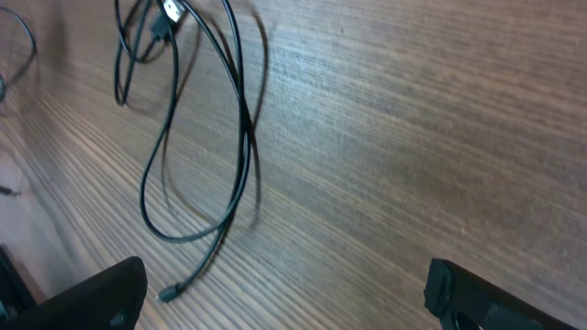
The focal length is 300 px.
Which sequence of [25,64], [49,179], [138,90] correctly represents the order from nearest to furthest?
1. [138,90]
2. [49,179]
3. [25,64]

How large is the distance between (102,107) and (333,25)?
23.4 cm

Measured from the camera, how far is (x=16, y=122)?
1.254ft

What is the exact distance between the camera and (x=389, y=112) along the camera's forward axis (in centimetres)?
14.7

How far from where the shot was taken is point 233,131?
197 millimetres

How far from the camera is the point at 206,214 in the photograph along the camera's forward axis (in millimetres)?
207

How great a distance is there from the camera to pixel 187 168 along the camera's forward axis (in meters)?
0.218

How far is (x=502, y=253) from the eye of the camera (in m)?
0.122

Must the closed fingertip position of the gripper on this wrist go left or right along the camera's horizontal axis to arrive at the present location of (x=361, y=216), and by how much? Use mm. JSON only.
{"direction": "right", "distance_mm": 37}

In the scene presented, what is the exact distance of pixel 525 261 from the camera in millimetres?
119

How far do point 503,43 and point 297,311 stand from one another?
16.6cm

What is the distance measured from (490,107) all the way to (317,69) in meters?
0.086

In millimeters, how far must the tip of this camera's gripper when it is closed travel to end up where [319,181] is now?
76

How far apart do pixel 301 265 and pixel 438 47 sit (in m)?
0.132

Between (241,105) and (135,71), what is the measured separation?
12.8 cm

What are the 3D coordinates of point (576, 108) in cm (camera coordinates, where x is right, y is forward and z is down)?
(10.9, 11.2, -2.1)

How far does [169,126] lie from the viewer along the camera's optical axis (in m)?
0.230

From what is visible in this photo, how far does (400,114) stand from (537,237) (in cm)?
7.5

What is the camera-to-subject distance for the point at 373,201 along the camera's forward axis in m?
0.150

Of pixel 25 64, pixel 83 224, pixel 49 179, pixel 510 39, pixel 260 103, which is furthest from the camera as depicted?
pixel 25 64

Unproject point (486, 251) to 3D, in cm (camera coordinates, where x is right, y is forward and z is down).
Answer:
(8.3, 12.5, 3.7)

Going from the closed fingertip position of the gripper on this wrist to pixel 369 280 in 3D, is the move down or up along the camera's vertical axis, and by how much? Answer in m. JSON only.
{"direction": "down", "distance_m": 0.024}

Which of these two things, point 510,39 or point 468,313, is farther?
point 510,39

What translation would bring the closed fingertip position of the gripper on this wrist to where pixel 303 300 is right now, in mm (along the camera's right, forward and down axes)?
(7, 73, 42)

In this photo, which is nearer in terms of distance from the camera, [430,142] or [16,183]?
[430,142]

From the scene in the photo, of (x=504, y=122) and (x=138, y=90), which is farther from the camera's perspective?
(x=138, y=90)

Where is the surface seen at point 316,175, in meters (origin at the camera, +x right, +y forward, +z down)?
(0.015, 0.166, 0.006)
